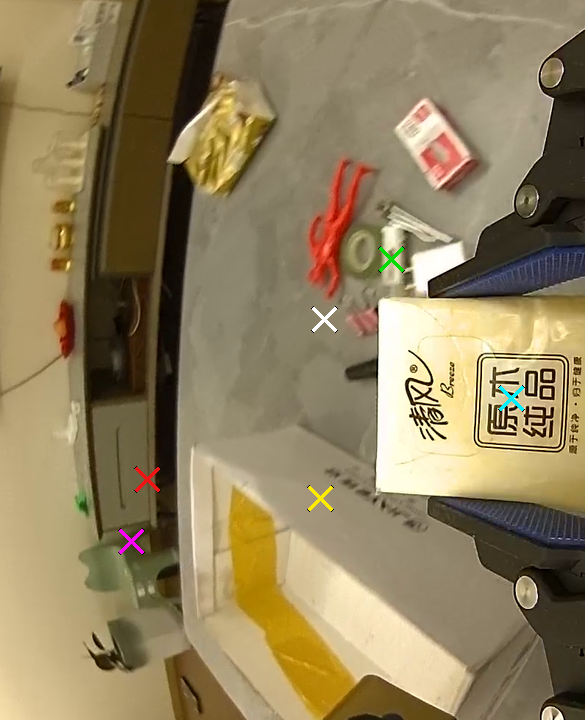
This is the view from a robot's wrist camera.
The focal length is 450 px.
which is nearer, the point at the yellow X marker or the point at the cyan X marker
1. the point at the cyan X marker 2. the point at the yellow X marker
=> 1
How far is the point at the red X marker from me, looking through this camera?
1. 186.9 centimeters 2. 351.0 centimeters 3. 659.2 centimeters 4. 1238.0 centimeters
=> 1
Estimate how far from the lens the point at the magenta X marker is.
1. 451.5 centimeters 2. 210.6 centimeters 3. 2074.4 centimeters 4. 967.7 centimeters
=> 2
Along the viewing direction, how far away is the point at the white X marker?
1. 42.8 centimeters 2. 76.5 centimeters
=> 1
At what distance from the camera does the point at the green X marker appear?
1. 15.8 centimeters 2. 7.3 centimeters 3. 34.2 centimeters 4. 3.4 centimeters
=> 3
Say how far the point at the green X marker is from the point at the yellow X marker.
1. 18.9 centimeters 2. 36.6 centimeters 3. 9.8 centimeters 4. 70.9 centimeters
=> 1
